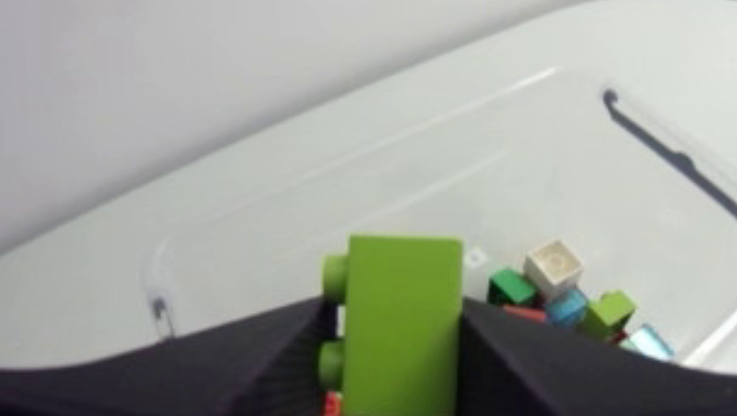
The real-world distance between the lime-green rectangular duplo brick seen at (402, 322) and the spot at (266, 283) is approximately 20.7 cm.
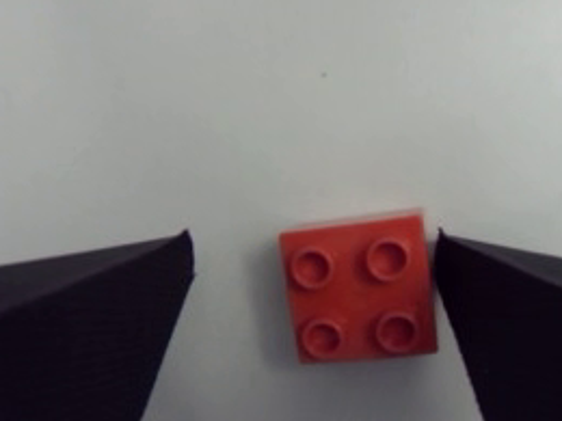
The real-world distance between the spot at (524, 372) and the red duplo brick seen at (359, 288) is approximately 4.2 cm.
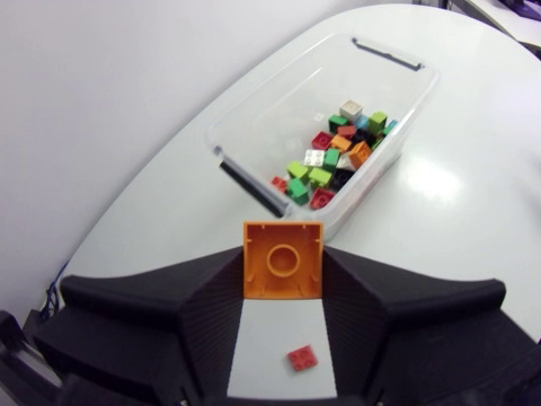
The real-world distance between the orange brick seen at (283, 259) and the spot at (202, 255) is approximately 34.7 cm.
